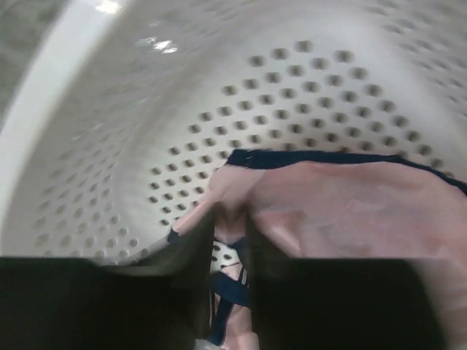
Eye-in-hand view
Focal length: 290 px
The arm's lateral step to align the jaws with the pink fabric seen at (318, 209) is 48 mm right.
